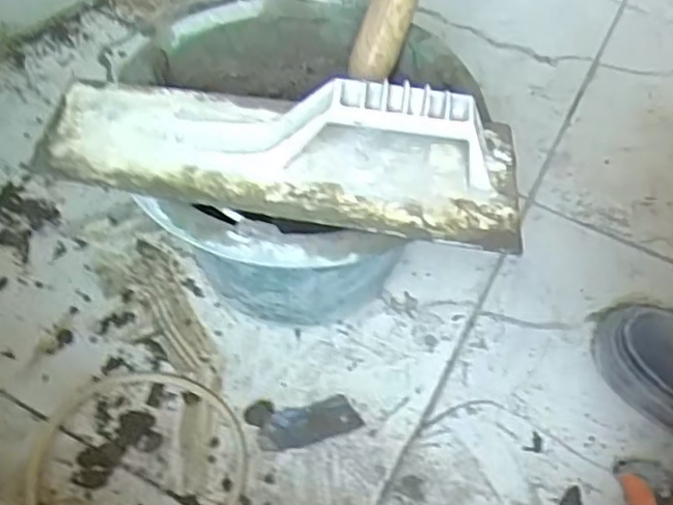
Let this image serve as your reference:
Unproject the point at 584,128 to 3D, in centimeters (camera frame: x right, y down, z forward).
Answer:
(26.8, -13.4, 77.6)

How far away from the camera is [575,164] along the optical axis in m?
0.74

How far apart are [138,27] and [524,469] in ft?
2.06

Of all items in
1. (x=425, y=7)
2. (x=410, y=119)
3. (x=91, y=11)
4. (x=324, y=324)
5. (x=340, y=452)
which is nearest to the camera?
(x=410, y=119)

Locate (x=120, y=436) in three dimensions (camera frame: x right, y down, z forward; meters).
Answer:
(-0.154, 0.131, 0.511)

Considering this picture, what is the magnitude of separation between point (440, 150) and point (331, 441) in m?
0.23

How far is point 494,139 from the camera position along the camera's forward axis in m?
0.48

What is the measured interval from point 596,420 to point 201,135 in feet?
1.21

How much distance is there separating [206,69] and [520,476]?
391 millimetres

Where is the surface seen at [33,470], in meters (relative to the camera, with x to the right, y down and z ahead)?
(-0.206, 0.148, 0.487)

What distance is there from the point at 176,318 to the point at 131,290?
0.156 feet

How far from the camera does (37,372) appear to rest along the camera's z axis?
0.54 meters

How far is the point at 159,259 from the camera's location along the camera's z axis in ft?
1.99

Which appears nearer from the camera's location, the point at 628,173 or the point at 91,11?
the point at 628,173

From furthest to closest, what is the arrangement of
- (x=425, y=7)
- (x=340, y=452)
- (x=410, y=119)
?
1. (x=425, y=7)
2. (x=340, y=452)
3. (x=410, y=119)

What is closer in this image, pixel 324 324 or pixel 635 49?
pixel 324 324

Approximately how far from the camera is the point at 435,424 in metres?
0.54

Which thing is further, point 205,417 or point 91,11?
point 91,11

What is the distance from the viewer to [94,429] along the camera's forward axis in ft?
1.68

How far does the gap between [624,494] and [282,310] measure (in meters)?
0.28

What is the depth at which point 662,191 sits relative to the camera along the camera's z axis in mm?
731

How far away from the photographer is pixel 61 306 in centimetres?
57.2

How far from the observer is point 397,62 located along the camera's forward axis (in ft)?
1.86
